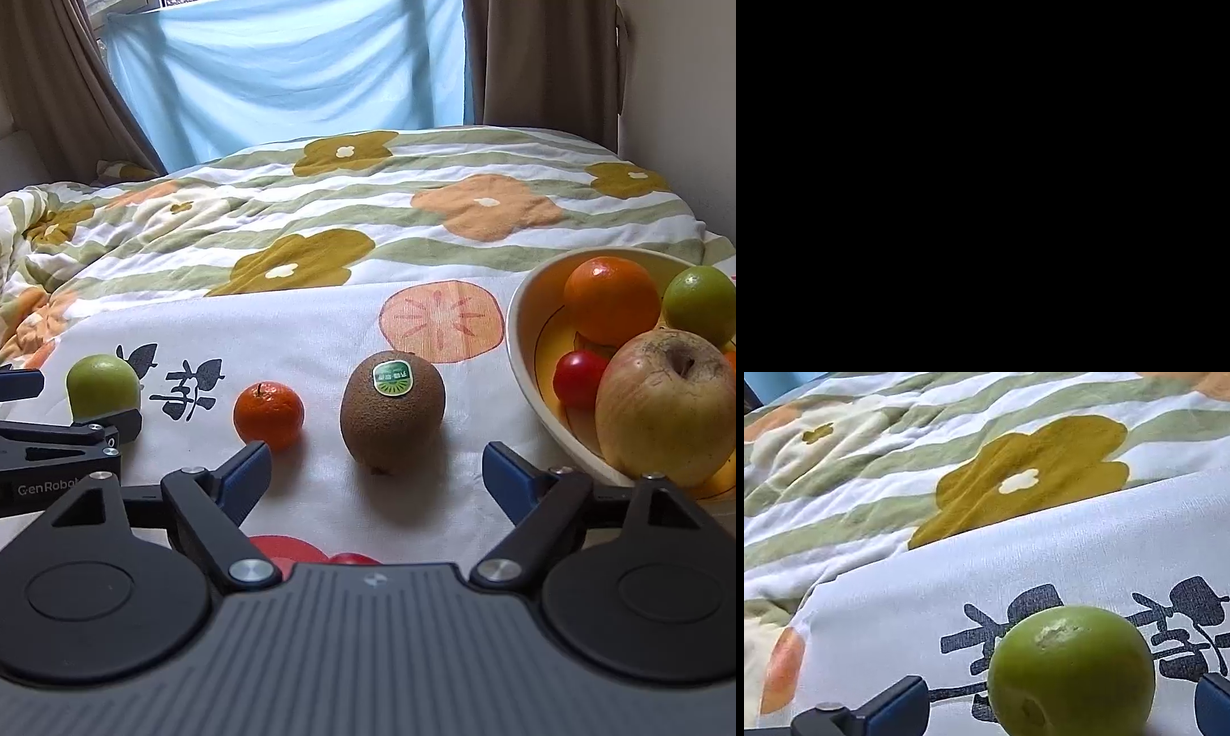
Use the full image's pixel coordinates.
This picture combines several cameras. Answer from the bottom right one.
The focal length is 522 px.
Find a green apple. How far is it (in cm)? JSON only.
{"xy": [1071, 685], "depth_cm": 14.9}
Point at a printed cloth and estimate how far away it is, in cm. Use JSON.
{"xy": [1210, 570], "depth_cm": 22.4}
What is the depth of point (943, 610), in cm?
23.9
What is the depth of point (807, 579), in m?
0.595
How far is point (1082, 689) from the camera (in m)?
0.148
